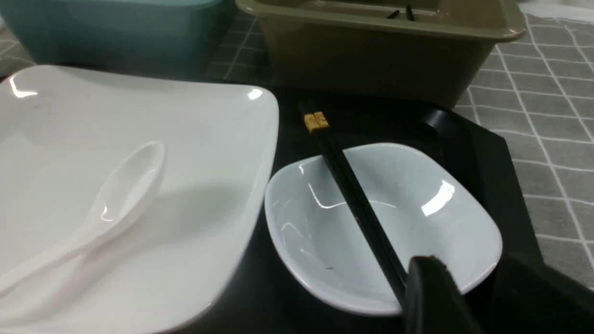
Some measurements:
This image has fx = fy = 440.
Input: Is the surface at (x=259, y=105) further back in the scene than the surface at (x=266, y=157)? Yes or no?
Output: Yes.
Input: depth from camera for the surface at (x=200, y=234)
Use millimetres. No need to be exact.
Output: 273 millimetres.
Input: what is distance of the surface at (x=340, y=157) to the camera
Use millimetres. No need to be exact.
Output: 284 millimetres.
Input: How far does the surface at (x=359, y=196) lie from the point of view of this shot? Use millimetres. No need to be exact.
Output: 260 millimetres.
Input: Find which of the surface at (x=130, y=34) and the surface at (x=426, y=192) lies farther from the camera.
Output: The surface at (x=130, y=34).
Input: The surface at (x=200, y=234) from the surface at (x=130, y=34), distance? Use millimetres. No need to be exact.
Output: 205 millimetres.
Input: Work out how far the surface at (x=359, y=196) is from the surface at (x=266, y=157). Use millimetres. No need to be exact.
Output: 81 millimetres.
